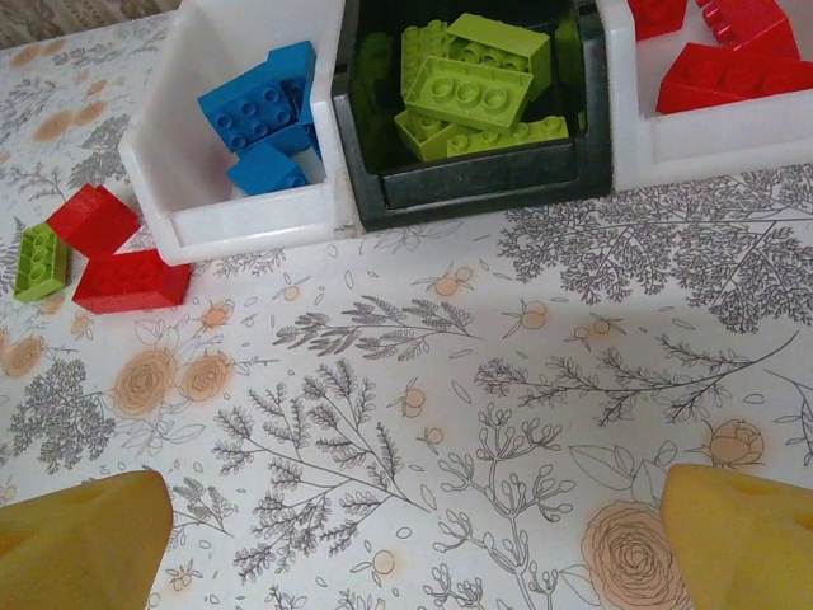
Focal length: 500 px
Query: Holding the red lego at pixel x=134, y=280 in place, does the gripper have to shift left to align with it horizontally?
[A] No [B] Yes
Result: B
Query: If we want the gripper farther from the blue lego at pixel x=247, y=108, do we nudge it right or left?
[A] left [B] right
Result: B
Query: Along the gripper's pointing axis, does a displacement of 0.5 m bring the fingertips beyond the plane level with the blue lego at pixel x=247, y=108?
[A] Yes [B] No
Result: A
